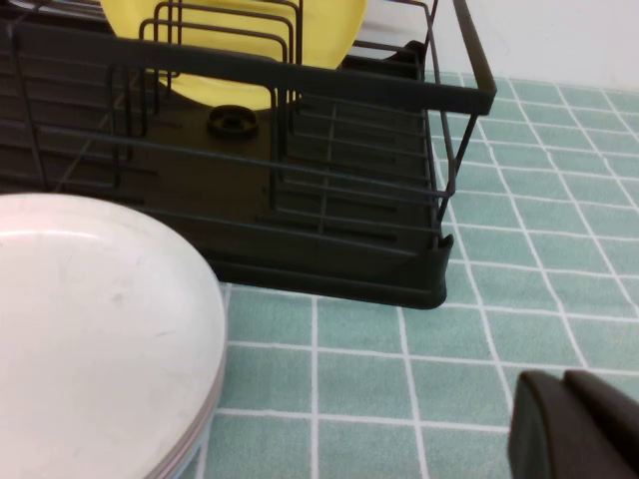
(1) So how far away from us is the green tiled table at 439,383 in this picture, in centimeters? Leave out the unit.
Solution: 32.2
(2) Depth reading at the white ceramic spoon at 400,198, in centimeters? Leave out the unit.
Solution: no white ceramic spoon visible
